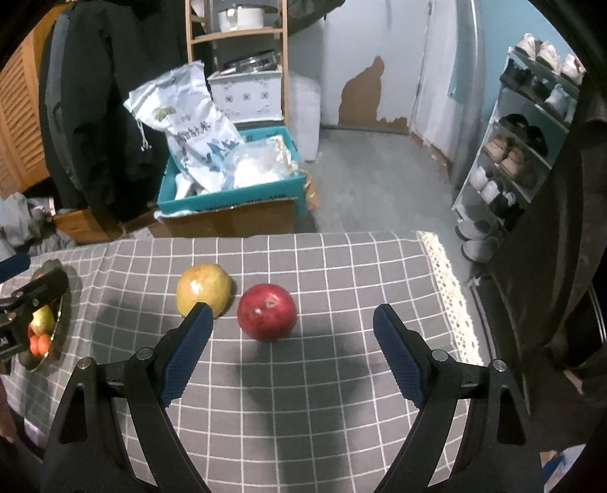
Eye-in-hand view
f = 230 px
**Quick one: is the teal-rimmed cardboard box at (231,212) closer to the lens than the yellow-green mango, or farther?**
farther

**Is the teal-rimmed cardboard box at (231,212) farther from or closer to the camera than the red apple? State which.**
farther

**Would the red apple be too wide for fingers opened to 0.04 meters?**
yes

